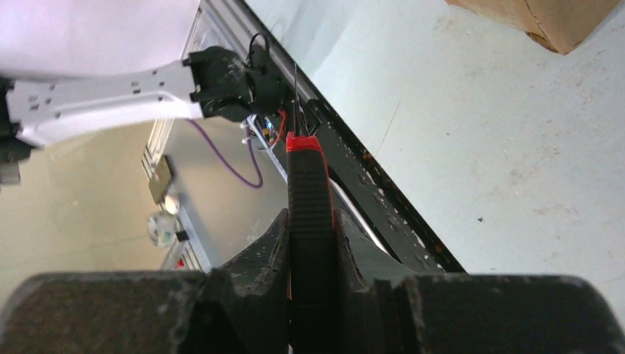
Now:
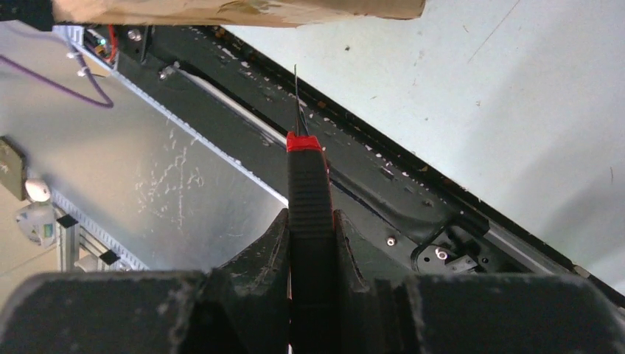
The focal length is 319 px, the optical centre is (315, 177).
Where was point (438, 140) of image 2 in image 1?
hidden
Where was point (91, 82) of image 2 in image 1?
[250, 154]
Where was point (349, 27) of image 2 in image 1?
[488, 204]
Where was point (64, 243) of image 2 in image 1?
[173, 251]
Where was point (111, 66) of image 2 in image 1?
[270, 146]
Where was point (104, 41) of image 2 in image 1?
[271, 126]
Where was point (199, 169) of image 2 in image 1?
hidden
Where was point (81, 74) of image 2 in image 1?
[243, 141]
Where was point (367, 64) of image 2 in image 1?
[495, 239]
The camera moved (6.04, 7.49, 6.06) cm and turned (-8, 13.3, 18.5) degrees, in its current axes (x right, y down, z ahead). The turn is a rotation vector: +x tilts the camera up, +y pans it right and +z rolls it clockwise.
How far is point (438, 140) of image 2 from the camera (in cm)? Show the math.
Match in image 1: hidden, so can't triangulate
Depth by eye ≈ 30.4 cm
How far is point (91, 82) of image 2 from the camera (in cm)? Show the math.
Match in image 1: (250, 154)
Lens distortion: small
Corrected for the turn = (250, 154) rotated by (8, -13.3, -18.5) degrees = (155, 142)
Parallax in x = 155 - 91 = 64 px
Pixels from centre = 155 - 315 = -160 px
Depth = (focal length * move right - pixels from centre * move ahead) / parallax = (319 * 6.04 - (-160) * 6.06) / 64 = (1926.76 - (-969.6)) / 64 = 2896.36 / 64 = 45.3 cm
